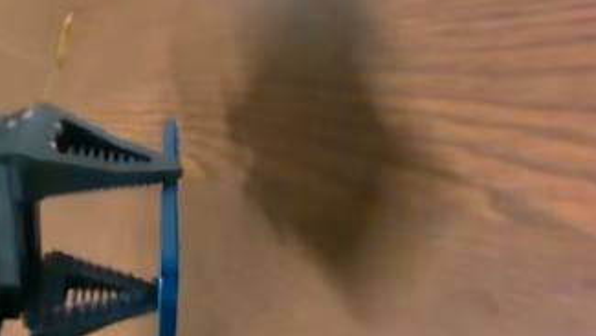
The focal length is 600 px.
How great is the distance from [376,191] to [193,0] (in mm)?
313

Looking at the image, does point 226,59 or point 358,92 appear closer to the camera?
point 358,92

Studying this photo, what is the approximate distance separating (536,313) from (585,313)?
17 mm

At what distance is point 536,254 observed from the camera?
0.245 meters

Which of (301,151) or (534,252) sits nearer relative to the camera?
(534,252)

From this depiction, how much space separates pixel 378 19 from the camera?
34.9 cm

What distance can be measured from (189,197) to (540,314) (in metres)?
0.286

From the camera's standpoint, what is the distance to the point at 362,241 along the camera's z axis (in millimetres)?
314

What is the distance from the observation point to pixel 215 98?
18.50 inches

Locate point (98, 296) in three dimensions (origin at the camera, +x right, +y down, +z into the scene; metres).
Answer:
(-0.111, 0.071, 0.314)

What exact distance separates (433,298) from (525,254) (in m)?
0.044

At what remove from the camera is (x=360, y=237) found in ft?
1.037

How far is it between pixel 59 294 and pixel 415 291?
0.184m

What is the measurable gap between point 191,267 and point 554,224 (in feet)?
0.873

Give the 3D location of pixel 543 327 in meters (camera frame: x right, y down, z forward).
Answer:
(0.090, 0.060, 0.236)

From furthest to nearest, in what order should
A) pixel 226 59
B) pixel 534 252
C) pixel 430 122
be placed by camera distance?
pixel 226 59
pixel 430 122
pixel 534 252

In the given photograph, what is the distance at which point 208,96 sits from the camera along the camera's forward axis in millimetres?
482

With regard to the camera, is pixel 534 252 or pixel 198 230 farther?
pixel 198 230

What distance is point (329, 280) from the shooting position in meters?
0.326

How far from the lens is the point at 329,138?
35.5cm

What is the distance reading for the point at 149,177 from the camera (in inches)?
10.47

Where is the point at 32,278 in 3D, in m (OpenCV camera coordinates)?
(-0.145, 0.060, 0.303)

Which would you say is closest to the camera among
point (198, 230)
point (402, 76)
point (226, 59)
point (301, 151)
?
point (402, 76)
